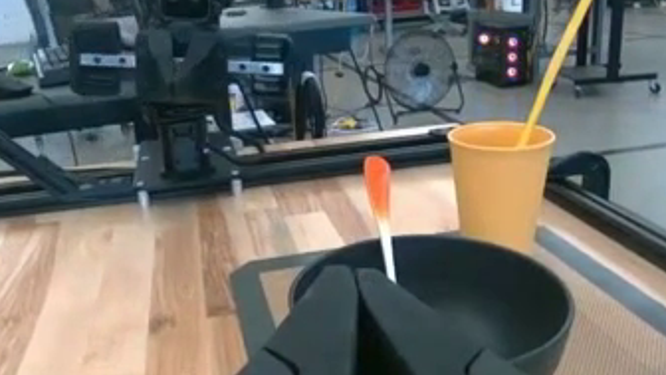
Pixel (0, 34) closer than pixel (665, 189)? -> no
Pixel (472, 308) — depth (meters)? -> 0.40 meters
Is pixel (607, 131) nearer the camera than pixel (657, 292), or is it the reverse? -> pixel (657, 292)
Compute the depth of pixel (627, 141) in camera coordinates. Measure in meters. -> 3.75 meters
